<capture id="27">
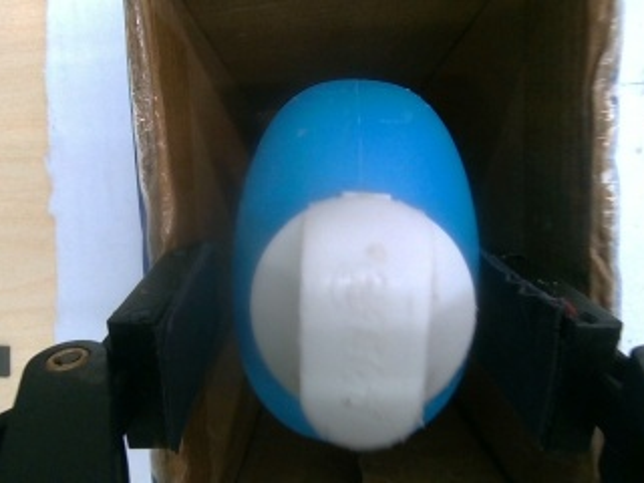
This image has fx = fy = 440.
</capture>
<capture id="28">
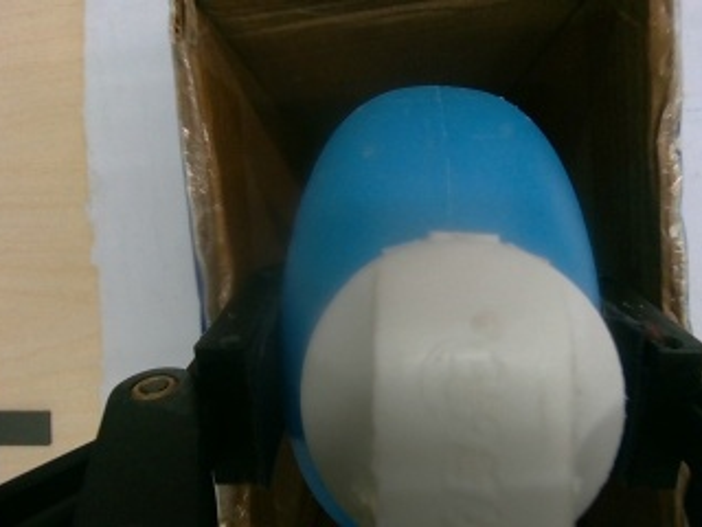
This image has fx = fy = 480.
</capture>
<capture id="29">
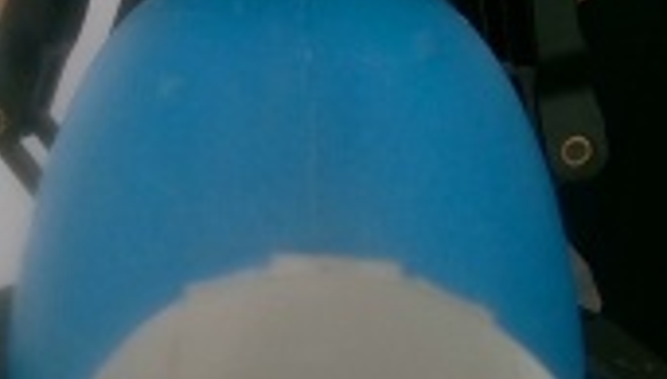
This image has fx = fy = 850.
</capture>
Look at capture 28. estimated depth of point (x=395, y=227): 0.070 m
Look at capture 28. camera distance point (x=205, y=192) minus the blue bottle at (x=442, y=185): 0.027 m
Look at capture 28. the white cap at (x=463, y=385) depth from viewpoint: 0.054 m
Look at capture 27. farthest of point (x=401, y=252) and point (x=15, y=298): Point (x=15, y=298)
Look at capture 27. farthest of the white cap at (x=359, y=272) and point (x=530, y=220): Point (x=530, y=220)
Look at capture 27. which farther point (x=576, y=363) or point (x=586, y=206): Point (x=586, y=206)
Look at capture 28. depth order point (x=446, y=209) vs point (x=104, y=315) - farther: Point (x=104, y=315)
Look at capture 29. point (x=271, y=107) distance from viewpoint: 0.070 m
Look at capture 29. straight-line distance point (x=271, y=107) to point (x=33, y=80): 0.082 m
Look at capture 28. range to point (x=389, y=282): 0.063 m
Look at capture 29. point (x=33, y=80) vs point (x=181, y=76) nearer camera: Point (x=181, y=76)
